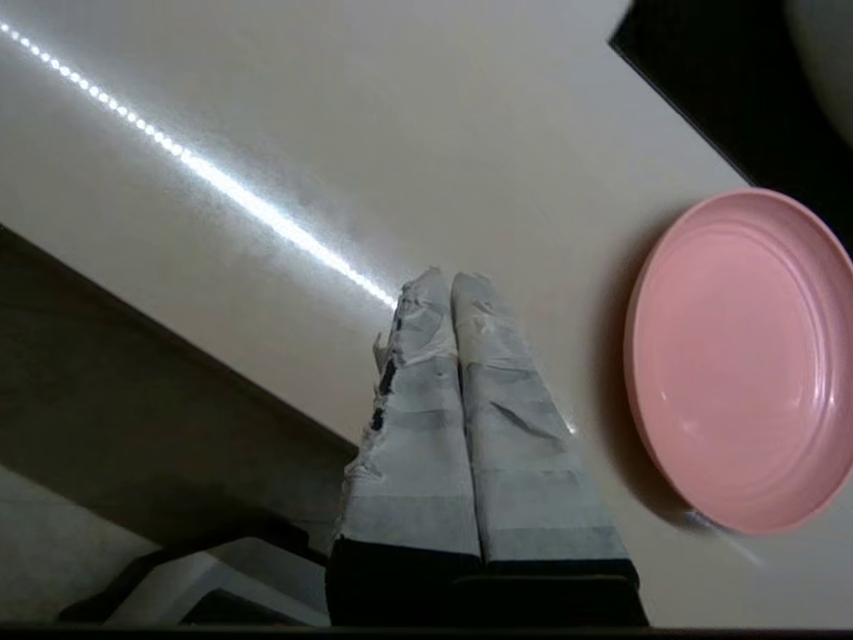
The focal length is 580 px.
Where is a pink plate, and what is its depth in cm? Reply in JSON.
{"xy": [750, 339], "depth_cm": 37.2}
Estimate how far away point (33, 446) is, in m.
0.991
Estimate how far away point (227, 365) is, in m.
0.251
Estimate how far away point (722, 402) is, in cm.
36.0
